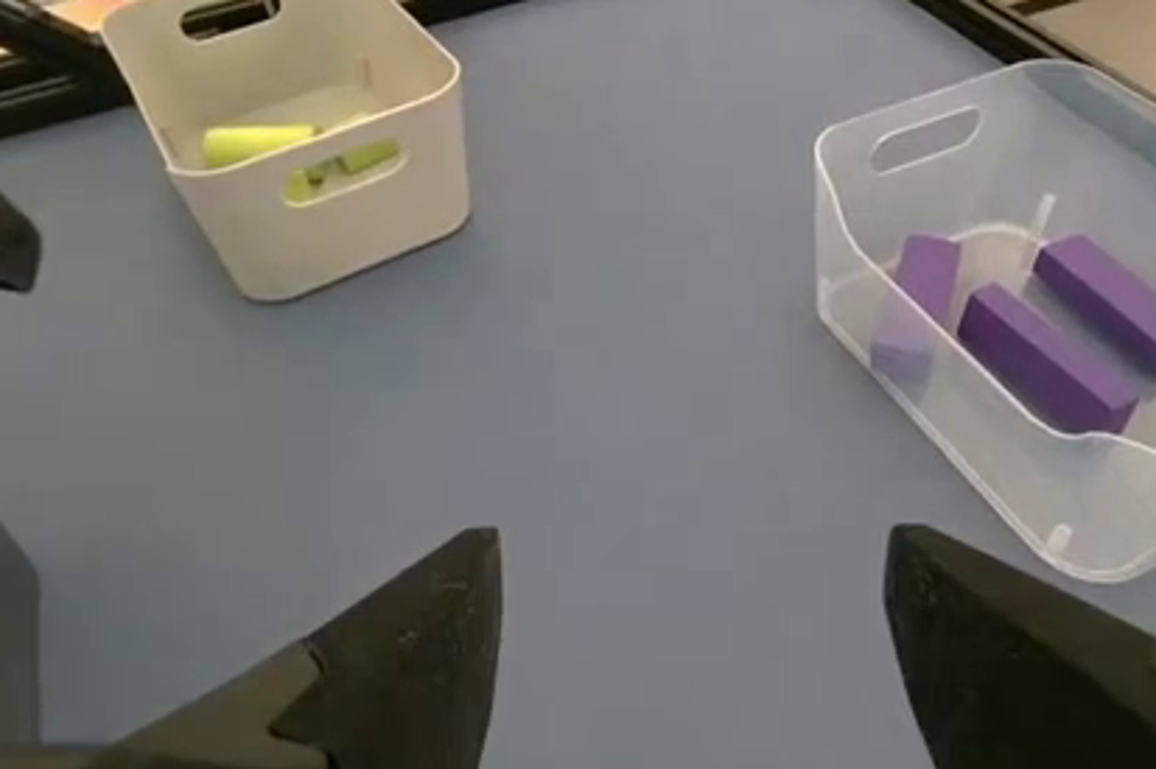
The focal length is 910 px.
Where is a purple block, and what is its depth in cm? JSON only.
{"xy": [1112, 300], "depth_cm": 37.3}
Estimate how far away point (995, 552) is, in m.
0.322
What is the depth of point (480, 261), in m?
0.445
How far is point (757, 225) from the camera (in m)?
0.450
